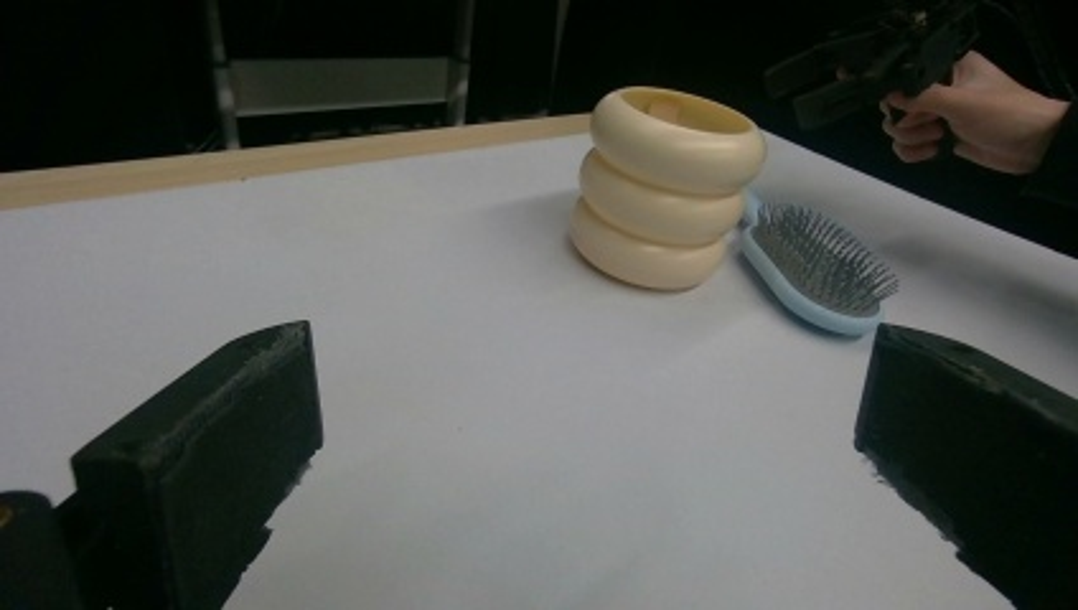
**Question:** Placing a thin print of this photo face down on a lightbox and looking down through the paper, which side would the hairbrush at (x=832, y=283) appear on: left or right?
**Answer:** left

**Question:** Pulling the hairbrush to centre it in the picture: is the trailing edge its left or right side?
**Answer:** right

